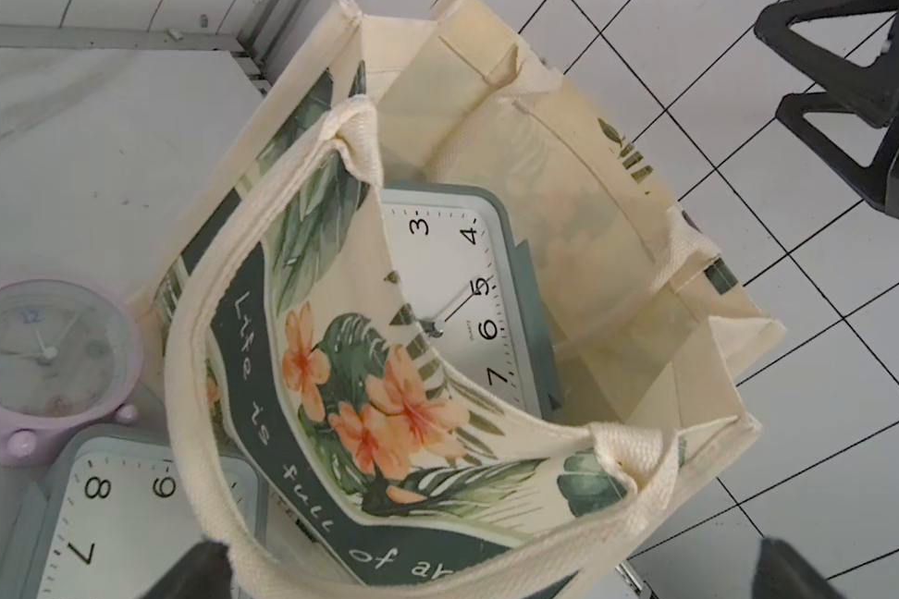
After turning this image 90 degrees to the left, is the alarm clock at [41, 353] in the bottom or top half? bottom
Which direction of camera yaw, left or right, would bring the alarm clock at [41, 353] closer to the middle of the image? left
